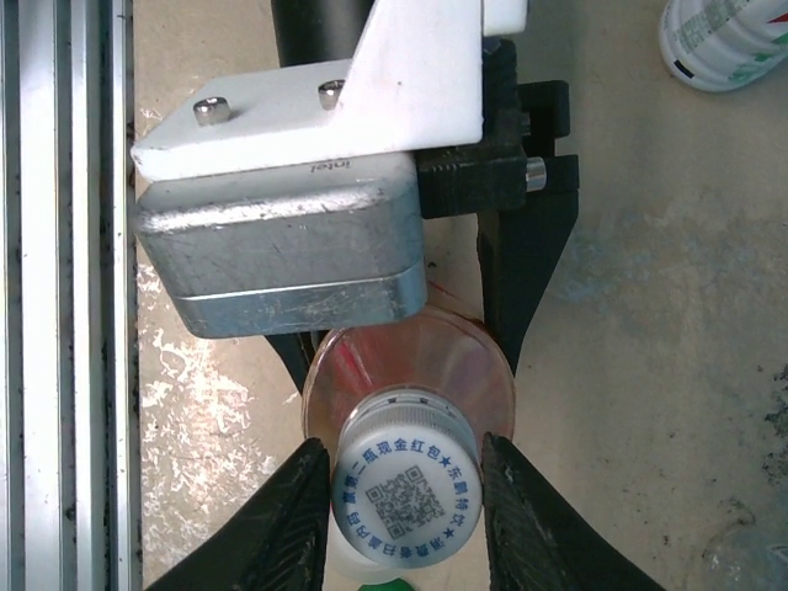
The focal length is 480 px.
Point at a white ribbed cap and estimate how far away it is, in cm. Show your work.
Location: (406, 495)
Edges: (334, 478), (479, 478)
Size in pixels = 479 - 334 = 145 px
Actual size ≈ 2.8 cm
Distance = focal length × actual size / size in pixels = 480 × 2.8 / 145 = 9.3 cm
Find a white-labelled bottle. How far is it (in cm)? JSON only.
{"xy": [718, 43], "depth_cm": 23.9}
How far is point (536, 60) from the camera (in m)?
0.278
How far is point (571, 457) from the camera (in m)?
0.281
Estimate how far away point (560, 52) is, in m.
0.278
